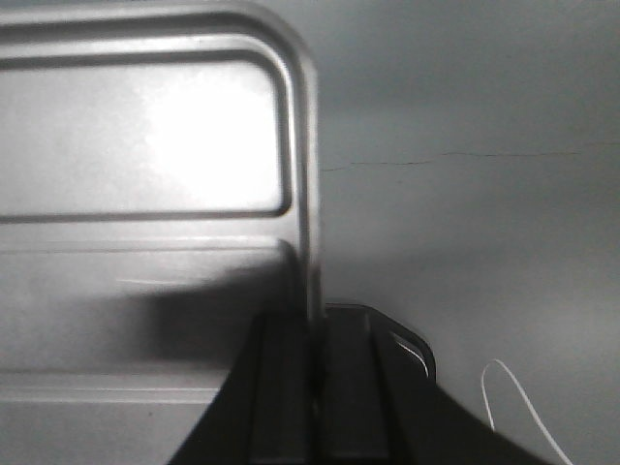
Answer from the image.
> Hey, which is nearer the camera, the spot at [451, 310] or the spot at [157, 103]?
Between the spot at [157, 103] and the spot at [451, 310], the nearer to the camera turns out to be the spot at [157, 103].
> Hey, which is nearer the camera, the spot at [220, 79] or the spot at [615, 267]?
Between the spot at [615, 267] and the spot at [220, 79], the nearer to the camera turns out to be the spot at [220, 79].
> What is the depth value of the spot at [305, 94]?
The camera is separated from the spot at [305, 94] by 112 mm.
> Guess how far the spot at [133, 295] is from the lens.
The spot at [133, 295] sits 115 mm from the camera.
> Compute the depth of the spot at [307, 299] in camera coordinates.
Looking through the camera, the spot at [307, 299] is about 119 mm away.
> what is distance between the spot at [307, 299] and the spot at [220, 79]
Measured point to point, the spot at [307, 299] and the spot at [220, 79] are 58 mm apart.
